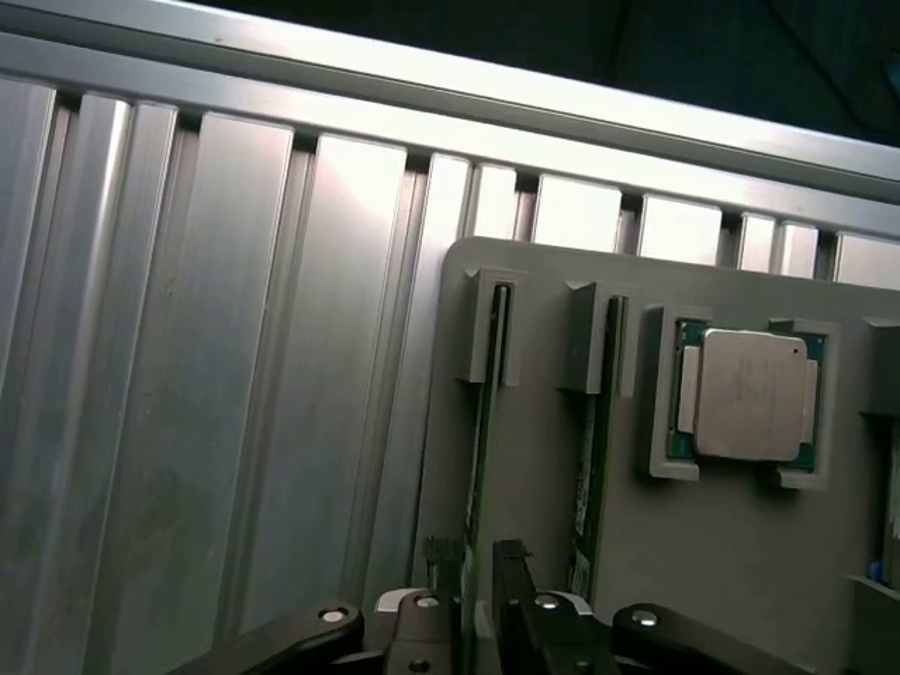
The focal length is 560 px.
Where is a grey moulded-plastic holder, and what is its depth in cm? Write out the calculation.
Position in the image: (731, 563)
Opposite edges: (428, 426), (882, 485)
Size in the image = √((882 − 428)² + (485 − 426)²) = 458 px
Physical size ≈ 16.9 cm
Distance from the camera = focal length × physical size / size in the image = 560 × 16.9 / 458 = 20.7 cm
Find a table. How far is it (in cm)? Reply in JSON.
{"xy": [213, 352], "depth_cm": 18.8}
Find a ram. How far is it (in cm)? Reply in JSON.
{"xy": [483, 421], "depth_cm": 17.8}
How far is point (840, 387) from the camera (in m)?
0.201
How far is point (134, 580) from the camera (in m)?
0.183
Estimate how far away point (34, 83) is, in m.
0.183
